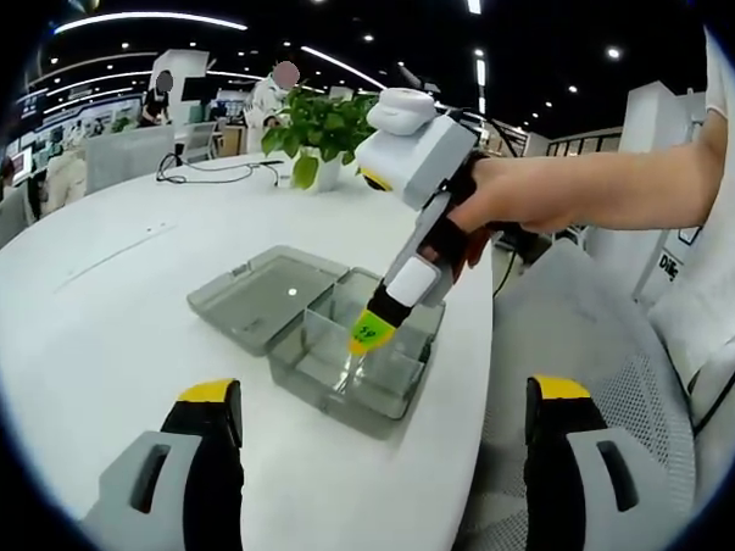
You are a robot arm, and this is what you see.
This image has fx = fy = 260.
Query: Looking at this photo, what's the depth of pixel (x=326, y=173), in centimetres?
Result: About 66.8 cm.
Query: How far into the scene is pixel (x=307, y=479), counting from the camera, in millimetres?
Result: About 137 mm.
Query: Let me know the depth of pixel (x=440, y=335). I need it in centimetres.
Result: About 29.5 cm.
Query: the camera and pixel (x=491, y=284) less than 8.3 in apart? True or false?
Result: False.
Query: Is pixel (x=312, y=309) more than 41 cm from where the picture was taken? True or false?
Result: False.
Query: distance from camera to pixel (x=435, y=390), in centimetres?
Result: About 22.6 cm.
